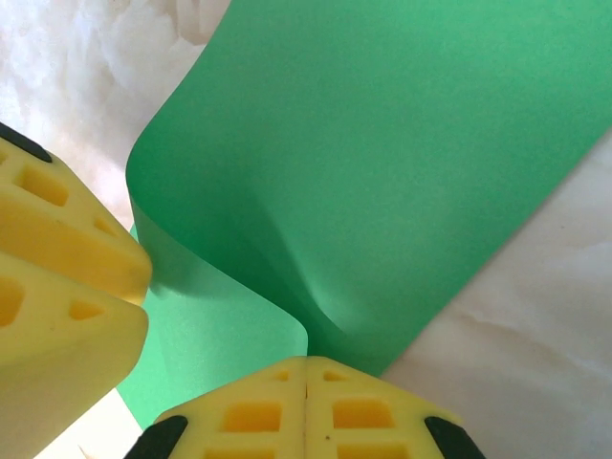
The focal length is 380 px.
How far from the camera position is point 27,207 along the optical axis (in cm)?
6.9

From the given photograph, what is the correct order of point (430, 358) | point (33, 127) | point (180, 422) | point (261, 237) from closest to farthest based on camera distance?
point (180, 422)
point (430, 358)
point (261, 237)
point (33, 127)

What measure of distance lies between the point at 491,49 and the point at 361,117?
0.095ft

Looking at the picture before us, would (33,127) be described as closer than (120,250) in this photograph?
No

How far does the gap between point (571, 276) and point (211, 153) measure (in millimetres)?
94

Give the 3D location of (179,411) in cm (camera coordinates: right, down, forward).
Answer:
(-2.2, 3.1, 6.5)

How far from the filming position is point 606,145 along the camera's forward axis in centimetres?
6.6

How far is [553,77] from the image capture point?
0.068m

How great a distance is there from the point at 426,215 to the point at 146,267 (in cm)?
6.4

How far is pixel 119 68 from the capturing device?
12.8 centimetres

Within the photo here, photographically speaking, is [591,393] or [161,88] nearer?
[591,393]

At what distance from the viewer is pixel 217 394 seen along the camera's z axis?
71 millimetres

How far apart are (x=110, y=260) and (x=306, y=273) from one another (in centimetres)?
4.6

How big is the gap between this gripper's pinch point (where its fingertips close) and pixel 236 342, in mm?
30

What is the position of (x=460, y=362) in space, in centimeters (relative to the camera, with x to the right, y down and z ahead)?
(3.4, 2.8, 8.2)

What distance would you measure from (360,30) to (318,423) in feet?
0.268

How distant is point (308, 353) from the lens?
10.1cm

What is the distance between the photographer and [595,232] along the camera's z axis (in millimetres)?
68

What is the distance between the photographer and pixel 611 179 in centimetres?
6.6

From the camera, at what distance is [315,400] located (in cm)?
6.9

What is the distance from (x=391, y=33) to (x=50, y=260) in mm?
85

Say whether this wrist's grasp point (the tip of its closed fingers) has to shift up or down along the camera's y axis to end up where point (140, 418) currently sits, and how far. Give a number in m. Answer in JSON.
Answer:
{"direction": "down", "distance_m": 0.036}

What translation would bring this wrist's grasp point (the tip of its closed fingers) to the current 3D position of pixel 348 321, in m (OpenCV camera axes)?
(0.010, -0.013, 0.001)

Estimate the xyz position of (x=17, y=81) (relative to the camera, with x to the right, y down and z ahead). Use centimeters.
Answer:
(-12.6, -6.6, 16.2)

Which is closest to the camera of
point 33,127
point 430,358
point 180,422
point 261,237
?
point 180,422

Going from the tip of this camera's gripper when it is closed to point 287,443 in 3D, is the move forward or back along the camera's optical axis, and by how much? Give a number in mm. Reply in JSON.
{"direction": "back", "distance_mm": 37}

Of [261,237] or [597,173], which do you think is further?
[261,237]
